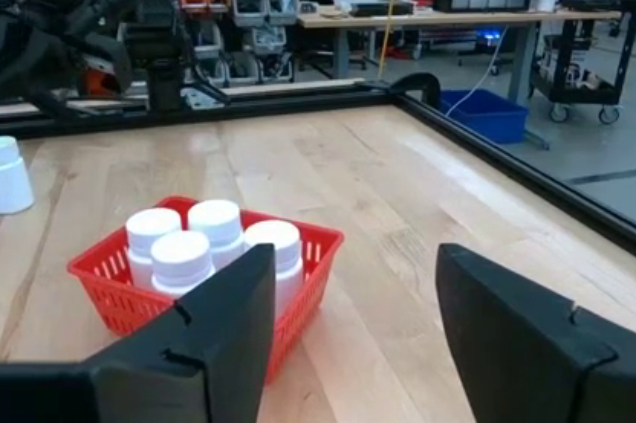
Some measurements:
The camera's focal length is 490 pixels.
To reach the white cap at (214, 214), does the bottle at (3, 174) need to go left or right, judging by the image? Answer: right
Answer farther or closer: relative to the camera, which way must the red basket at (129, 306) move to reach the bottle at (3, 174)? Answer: farther
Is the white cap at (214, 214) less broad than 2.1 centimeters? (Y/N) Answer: N
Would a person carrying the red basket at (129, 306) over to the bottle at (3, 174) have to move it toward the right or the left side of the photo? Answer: left
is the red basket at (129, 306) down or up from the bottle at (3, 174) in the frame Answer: down
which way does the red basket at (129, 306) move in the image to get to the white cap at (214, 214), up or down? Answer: up
